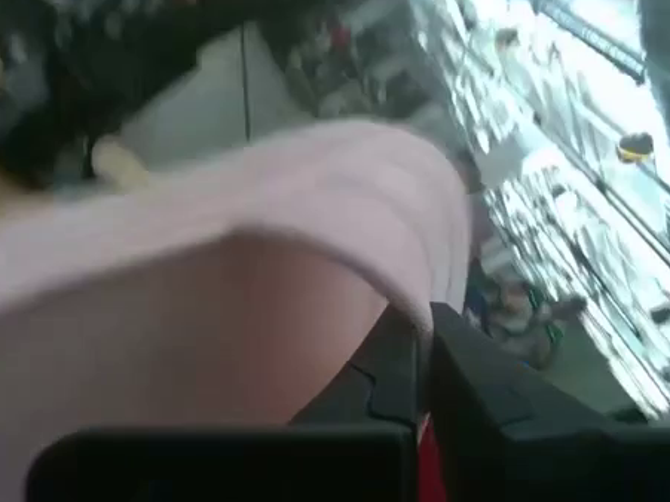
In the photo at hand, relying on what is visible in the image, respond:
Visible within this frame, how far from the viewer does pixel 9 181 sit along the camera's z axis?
534 millimetres

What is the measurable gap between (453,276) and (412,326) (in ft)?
0.165

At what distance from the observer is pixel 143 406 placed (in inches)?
5.35

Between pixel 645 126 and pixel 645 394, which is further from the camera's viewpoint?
pixel 645 394

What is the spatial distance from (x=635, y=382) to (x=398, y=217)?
502.2cm

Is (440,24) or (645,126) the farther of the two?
(440,24)

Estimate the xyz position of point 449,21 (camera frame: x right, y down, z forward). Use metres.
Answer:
(1.037, -2.069, 4.233)

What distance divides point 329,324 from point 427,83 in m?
4.566

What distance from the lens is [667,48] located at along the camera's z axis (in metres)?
2.920

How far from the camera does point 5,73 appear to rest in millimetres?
517

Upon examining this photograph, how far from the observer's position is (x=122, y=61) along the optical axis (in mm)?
504

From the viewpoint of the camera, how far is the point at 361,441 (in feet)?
0.113

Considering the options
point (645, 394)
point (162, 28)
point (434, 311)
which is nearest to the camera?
point (434, 311)

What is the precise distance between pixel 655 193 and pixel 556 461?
14.493 feet

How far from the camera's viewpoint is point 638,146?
353.2 cm

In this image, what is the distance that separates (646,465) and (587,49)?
170.84 inches

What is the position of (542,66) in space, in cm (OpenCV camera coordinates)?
(177.4, -157.4, 394.7)

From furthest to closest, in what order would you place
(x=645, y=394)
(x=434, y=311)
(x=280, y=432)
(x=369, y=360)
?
(x=645, y=394) > (x=434, y=311) > (x=369, y=360) > (x=280, y=432)

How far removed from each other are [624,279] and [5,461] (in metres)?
4.775

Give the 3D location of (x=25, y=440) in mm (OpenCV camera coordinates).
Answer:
(-73, 45, 118)

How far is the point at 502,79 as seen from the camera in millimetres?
4195

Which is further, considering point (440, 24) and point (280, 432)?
point (440, 24)

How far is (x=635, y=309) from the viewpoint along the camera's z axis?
408.3cm
